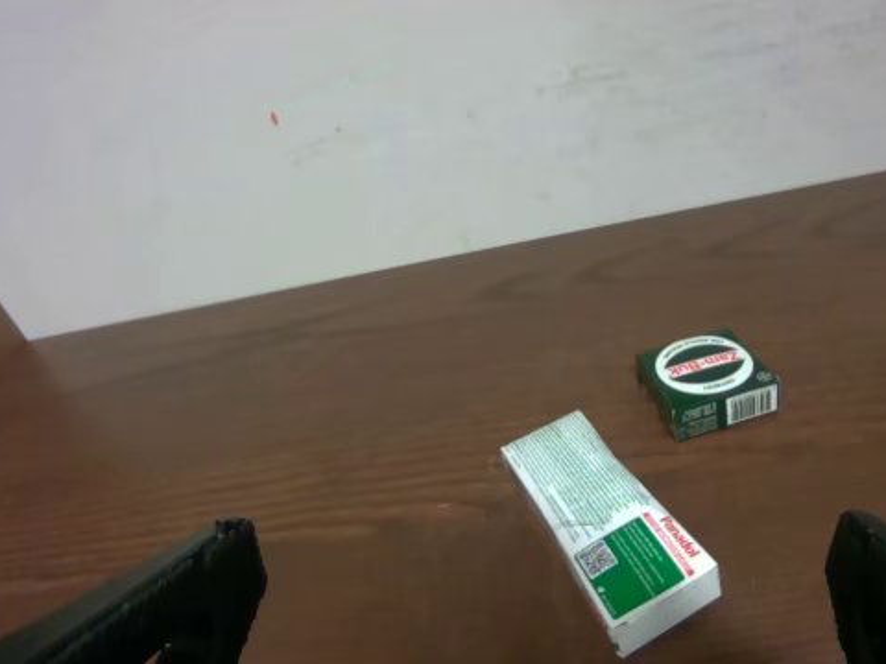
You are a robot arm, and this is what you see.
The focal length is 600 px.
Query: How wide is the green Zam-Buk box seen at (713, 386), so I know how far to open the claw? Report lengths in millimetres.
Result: 65
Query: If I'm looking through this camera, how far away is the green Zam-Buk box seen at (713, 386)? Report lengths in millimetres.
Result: 335
